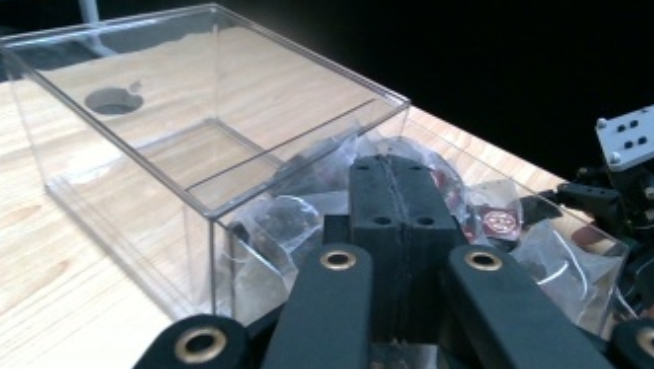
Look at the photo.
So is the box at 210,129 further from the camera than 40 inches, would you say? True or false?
false

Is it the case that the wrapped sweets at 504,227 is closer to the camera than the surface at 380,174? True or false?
false

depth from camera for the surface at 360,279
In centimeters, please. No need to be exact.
I'd estimate 7 centimeters.

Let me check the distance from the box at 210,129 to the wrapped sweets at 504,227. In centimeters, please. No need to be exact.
Roughly 27 centimeters.

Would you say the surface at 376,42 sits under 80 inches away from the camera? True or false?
true

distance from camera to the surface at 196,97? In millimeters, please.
378 millimeters, roughly.

